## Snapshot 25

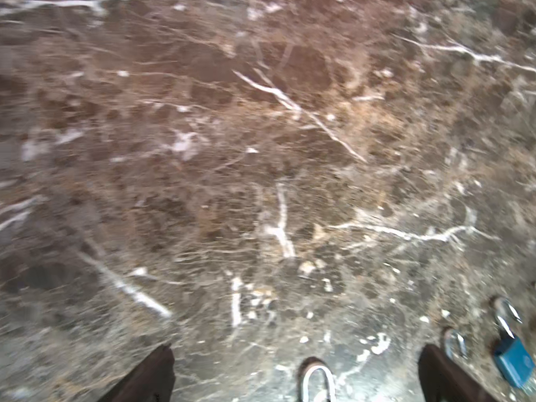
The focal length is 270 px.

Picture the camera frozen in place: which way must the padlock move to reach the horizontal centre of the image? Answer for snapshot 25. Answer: left
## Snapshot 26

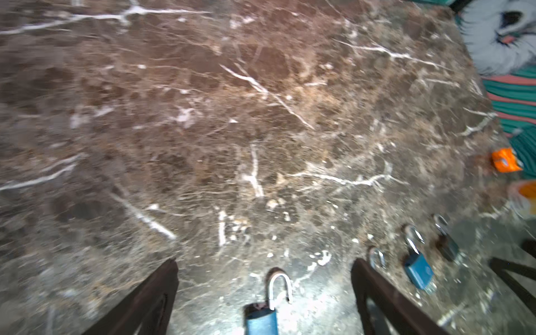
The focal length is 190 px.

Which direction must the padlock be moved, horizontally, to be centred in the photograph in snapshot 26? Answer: left
